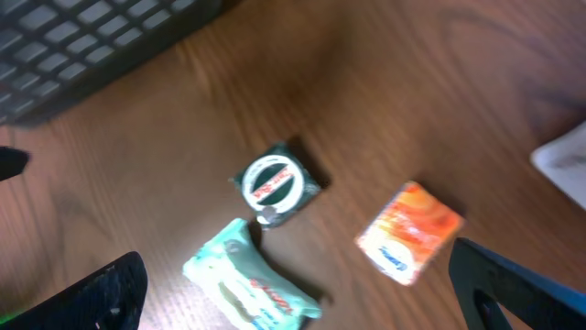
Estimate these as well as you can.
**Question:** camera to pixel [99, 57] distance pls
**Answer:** 0.325m.

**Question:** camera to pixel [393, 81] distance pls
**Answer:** 0.302m.

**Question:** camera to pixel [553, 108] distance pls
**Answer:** 0.269m.

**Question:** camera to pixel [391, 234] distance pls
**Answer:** 0.248m.

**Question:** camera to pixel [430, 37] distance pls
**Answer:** 0.304m.

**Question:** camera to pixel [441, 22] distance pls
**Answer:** 0.305m.

